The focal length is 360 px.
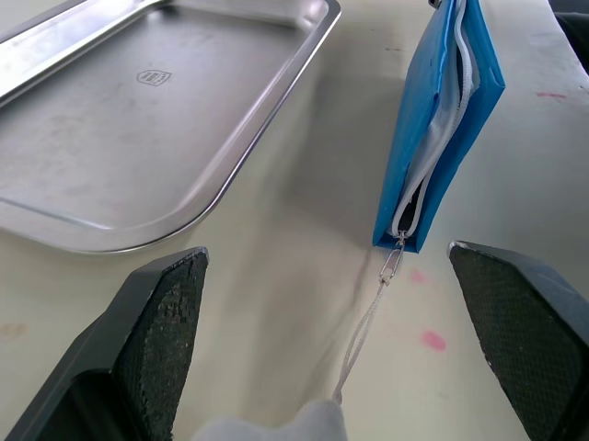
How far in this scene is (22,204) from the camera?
0.189m

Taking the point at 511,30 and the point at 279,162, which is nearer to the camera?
the point at 279,162

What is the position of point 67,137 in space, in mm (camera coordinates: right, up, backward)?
(-144, 52, -227)

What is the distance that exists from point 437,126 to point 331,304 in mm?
83

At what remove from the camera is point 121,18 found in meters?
0.320

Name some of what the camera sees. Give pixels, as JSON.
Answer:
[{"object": "thin cord", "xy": [365, 317]}, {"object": "white wad", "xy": [300, 424]}]

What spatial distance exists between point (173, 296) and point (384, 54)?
0.284 meters

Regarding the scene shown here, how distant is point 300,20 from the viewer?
12.41 inches

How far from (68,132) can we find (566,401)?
0.883 ft

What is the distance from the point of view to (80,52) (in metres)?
0.288

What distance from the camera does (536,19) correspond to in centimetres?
34.1

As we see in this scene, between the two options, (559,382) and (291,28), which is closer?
(559,382)

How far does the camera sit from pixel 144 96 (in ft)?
0.849

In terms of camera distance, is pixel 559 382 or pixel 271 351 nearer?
pixel 559 382

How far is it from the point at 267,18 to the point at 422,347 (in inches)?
12.26

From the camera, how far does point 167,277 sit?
0.074m

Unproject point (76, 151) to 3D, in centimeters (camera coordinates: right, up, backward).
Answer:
(-13.3, 4.2, -21.9)

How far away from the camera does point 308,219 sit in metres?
0.184
